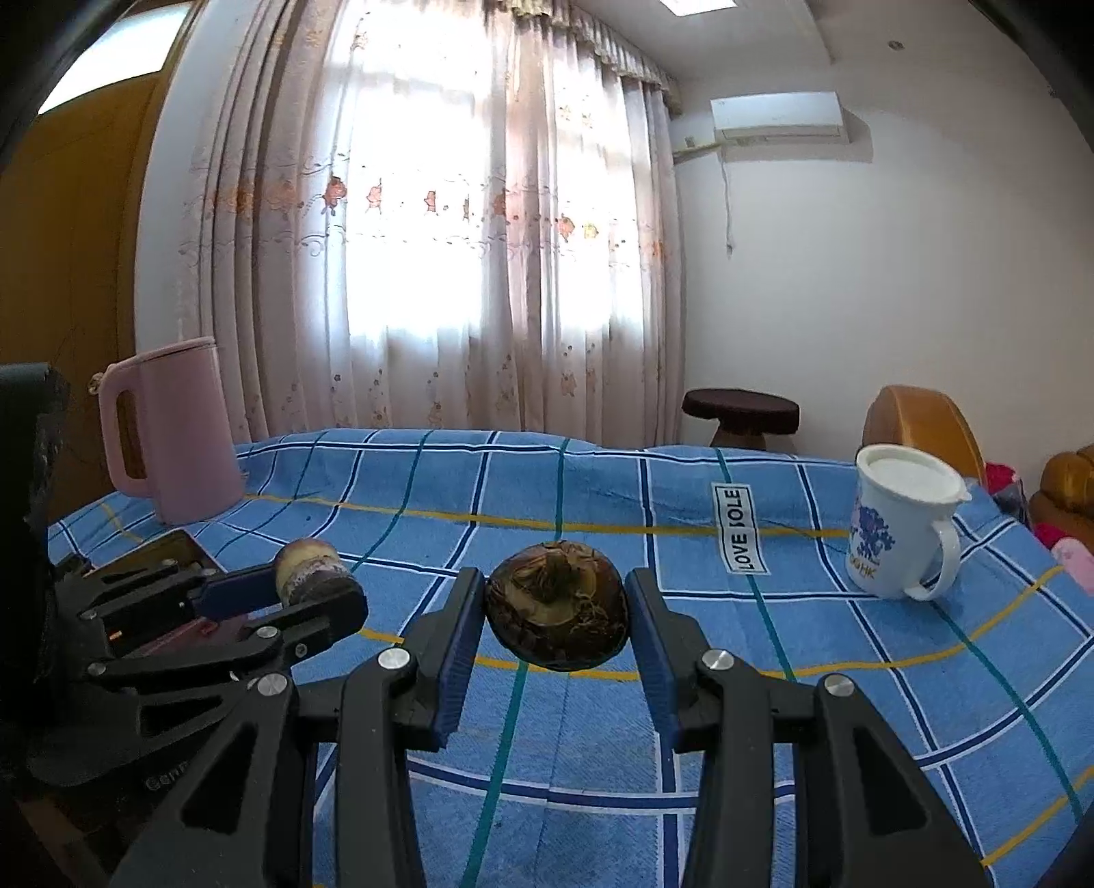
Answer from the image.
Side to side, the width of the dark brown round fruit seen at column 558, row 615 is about 4cm.
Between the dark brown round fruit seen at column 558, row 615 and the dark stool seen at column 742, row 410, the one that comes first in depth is the dark brown round fruit.
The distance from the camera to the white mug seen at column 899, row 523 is 22cm.
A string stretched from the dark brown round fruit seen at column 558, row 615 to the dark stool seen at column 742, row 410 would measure 194cm.
